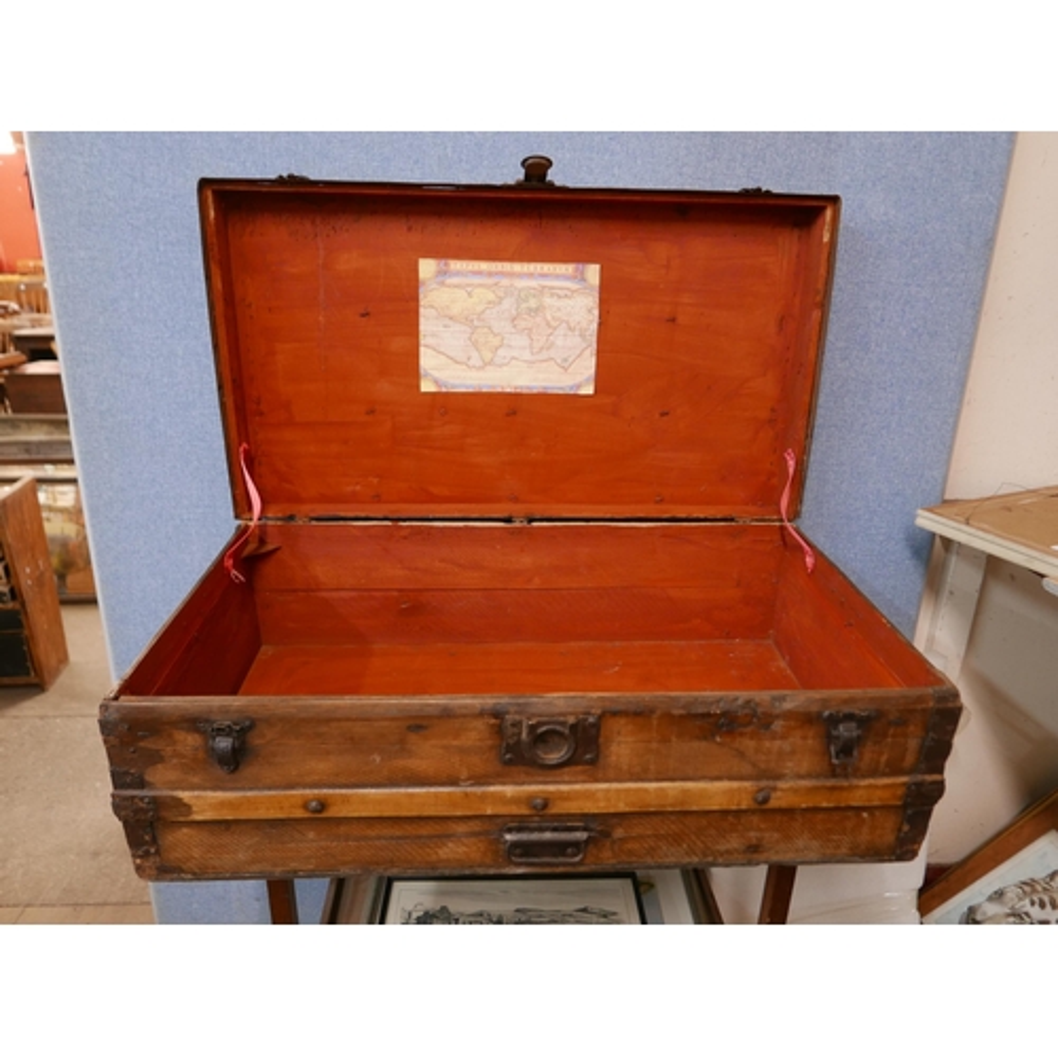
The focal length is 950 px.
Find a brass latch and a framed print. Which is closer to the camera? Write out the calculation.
Brass latch: pixel (551, 741), depth ≈ 86.6 cm
Framed print: pixel (513, 900), depth ≈ 116.6 cm
Compare the depths: 86.6 < 116.6
Answer: brass latch
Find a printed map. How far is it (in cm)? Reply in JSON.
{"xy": [508, 326], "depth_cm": 112.9}
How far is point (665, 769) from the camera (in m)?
0.881
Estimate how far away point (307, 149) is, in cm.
113.0
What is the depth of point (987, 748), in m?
1.425
